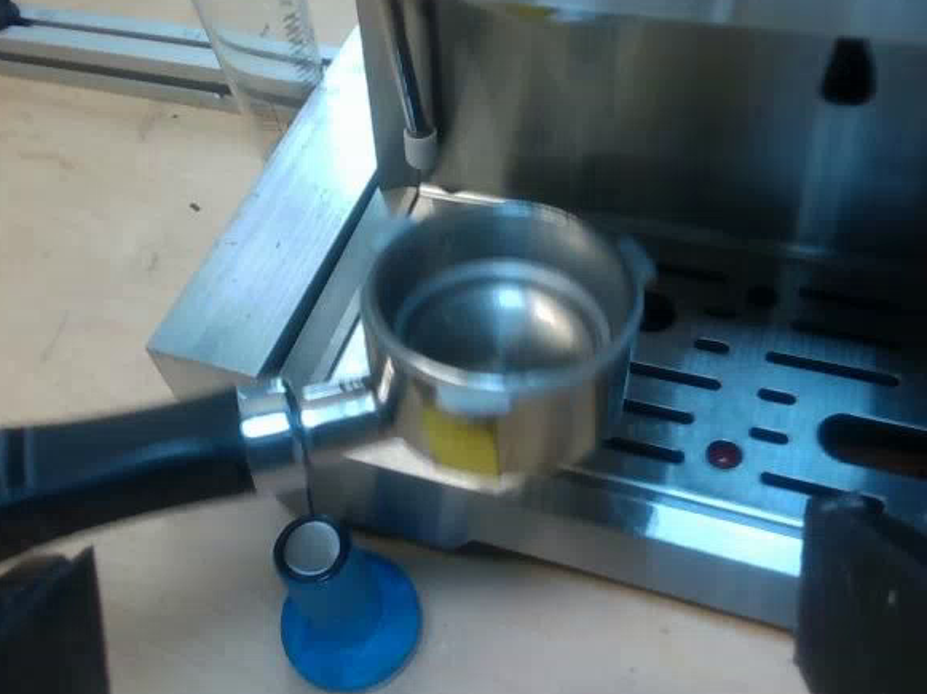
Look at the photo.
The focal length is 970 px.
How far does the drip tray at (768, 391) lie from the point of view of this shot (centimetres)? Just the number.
33.1
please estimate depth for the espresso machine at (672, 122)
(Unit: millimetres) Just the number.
341
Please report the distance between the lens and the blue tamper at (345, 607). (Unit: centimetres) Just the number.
31.4
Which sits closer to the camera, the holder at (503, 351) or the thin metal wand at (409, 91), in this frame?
holder
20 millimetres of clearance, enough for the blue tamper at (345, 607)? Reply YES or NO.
NO.
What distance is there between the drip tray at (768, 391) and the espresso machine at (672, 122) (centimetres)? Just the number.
9.9
